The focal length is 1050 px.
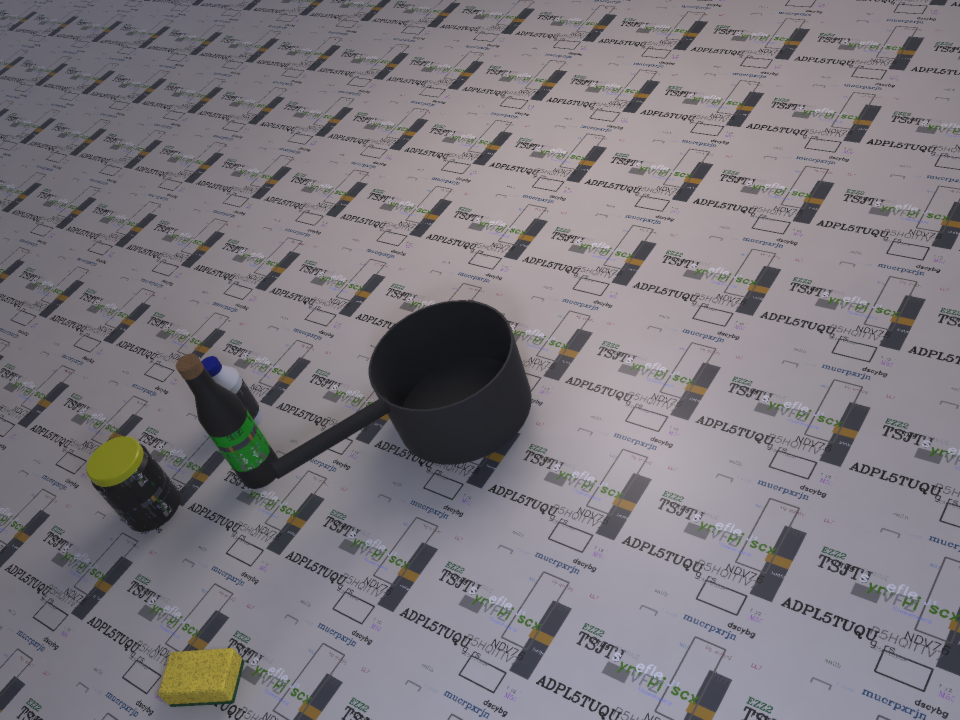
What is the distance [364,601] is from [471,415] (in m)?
0.266

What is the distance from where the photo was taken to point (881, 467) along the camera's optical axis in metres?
1.223

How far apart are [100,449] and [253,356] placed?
0.314 m

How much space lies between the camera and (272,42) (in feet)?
7.988

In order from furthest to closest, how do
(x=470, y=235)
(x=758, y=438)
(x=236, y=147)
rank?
(x=236, y=147), (x=470, y=235), (x=758, y=438)

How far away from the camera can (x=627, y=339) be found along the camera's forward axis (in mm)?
1475

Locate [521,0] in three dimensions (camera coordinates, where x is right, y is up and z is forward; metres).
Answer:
(0.089, 0.768, 2.245)

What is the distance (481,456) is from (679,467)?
0.263 metres

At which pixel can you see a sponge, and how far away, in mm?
(201,677), 1240 mm

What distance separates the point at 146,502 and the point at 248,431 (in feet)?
0.574

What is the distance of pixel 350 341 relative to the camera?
5.360 feet

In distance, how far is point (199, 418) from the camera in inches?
54.50

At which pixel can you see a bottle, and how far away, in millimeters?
(229, 425), 1383 millimeters

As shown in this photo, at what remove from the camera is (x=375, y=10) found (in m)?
2.403

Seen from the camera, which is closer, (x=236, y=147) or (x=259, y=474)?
(x=259, y=474)

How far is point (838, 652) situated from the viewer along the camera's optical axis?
3.565ft

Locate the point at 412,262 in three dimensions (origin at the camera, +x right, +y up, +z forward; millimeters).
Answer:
(-111, 160, 1727)

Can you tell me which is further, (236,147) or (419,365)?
(236,147)

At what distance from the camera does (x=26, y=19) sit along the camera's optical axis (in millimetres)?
2967
